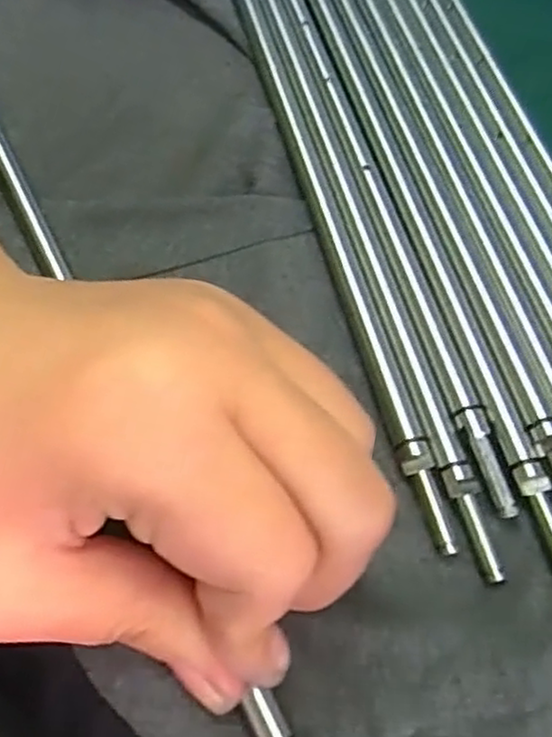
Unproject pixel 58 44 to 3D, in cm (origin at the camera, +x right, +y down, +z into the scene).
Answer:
(-7.7, -11.4, 24.2)

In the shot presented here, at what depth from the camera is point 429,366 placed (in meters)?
0.178

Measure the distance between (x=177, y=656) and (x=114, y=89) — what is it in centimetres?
18.3

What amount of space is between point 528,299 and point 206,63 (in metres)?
0.139

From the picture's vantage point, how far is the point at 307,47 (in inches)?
9.02

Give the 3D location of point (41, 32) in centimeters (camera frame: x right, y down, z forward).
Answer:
(-8.3, -12.0, 24.3)

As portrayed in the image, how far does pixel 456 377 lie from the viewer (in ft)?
0.575

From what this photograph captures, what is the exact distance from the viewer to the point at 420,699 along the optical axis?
14.2cm

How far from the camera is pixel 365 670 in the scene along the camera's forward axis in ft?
0.478

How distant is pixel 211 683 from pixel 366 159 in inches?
5.80

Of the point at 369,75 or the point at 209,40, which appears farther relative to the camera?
the point at 209,40

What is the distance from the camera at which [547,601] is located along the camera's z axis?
0.153 m

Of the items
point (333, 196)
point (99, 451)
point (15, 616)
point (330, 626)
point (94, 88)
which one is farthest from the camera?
point (94, 88)

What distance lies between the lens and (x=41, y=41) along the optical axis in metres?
0.241

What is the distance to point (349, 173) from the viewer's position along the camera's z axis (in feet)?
0.671

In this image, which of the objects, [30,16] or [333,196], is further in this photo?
[30,16]

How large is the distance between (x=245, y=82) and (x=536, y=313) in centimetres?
12.5

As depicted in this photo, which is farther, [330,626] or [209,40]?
[209,40]

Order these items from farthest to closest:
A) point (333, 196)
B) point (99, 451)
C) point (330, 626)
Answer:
point (333, 196) → point (330, 626) → point (99, 451)

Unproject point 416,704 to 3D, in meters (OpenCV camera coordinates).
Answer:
(0.028, 0.067, 0.141)

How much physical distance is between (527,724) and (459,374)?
7.8 cm

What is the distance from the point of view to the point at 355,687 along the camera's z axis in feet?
0.478

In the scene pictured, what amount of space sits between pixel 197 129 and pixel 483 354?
0.382 feet
